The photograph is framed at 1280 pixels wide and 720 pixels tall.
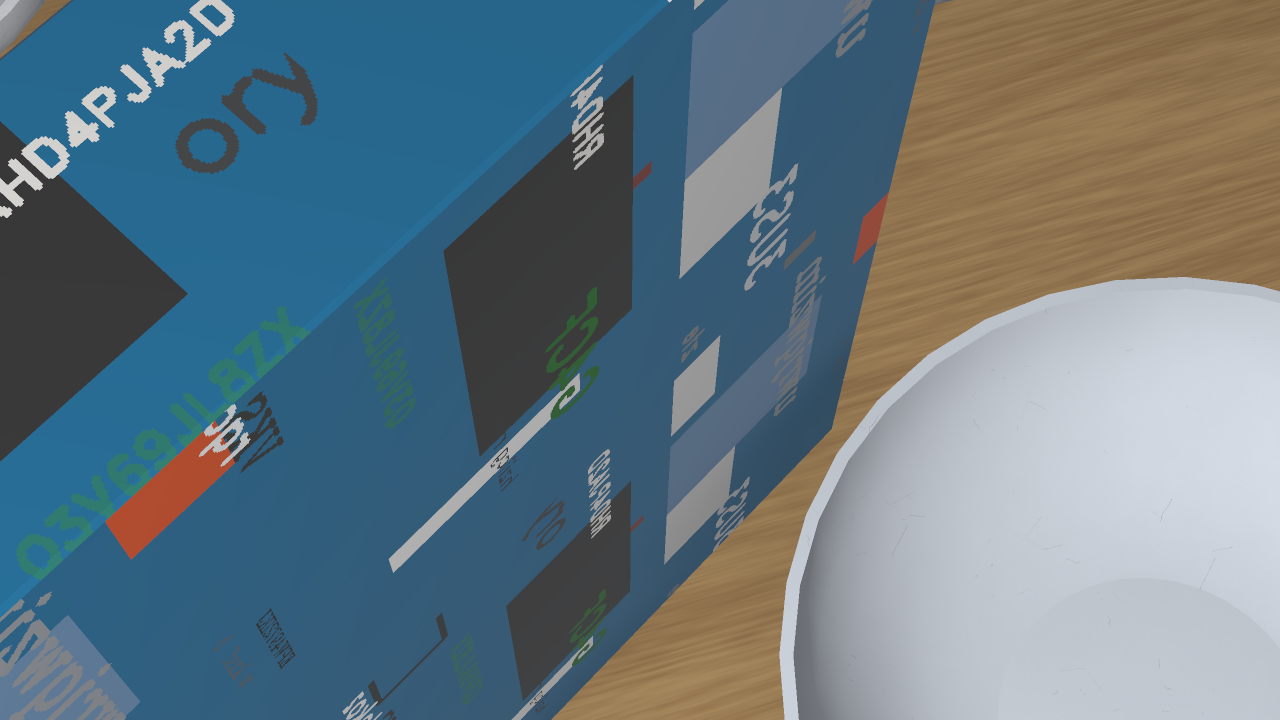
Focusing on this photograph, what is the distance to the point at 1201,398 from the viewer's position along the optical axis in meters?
0.526

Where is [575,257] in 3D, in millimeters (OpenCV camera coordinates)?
(-9, -15, 311)

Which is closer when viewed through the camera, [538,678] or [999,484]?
[538,678]

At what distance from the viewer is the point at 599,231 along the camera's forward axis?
0.312m

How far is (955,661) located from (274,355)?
30.0 cm

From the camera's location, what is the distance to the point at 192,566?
27.7 cm

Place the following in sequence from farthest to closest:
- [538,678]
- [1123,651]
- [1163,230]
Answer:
[1163,230]
[1123,651]
[538,678]

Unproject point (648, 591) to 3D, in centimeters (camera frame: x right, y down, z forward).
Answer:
(0.2, 5.4, 50.8)

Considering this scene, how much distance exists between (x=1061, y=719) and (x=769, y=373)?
127 mm

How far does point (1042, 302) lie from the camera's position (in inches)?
19.68

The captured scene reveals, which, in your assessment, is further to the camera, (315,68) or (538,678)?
(538,678)

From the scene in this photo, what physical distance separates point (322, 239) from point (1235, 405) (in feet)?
1.057

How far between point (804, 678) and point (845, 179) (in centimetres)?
13.3

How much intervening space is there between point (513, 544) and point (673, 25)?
13.5 centimetres

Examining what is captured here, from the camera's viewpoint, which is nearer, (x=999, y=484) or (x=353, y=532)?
(x=353, y=532)

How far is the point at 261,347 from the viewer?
0.255 metres

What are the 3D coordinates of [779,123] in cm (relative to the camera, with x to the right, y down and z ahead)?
(2.2, -3.7, 34.4)

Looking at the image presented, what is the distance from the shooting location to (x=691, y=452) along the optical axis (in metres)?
0.448

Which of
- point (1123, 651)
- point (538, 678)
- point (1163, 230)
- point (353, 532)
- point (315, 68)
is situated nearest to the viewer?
point (315, 68)

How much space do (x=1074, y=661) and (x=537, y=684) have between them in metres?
0.134

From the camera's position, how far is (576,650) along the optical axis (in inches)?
19.27

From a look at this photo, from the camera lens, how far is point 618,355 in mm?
361

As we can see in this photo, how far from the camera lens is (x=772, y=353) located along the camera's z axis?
445 mm
